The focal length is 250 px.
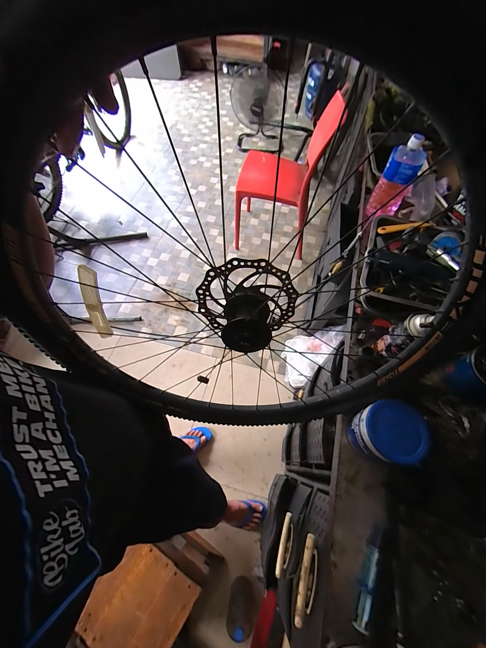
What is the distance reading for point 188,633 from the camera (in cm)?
95.8

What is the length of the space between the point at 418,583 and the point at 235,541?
0.923m

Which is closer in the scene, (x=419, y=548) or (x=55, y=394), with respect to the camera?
(x=55, y=394)

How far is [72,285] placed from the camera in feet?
5.184

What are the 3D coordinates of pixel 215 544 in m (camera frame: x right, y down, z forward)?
(-0.114, 0.956, 1.071)

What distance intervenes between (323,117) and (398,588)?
1.892 metres

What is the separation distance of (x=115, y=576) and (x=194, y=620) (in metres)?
0.513

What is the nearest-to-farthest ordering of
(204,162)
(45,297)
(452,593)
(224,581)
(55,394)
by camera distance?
(55,394)
(45,297)
(452,593)
(224,581)
(204,162)

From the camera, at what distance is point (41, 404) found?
0.255 meters

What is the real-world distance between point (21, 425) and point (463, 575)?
2.152ft

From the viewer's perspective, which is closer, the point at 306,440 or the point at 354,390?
the point at 354,390

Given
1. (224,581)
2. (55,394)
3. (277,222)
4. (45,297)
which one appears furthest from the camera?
(277,222)

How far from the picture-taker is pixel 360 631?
0.358 m

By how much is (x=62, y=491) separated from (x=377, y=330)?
64.0 cm

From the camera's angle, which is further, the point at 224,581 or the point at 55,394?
the point at 224,581

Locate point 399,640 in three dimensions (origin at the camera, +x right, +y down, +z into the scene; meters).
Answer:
(0.230, 0.464, 0.352)

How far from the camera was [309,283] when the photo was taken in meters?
1.760

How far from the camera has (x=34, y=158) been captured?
226mm

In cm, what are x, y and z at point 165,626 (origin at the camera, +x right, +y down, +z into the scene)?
(-21.1, 83.6, 67.8)

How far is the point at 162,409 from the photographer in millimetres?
531

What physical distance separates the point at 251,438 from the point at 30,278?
1226mm

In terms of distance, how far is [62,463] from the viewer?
9.60 inches

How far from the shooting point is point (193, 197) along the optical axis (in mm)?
2167
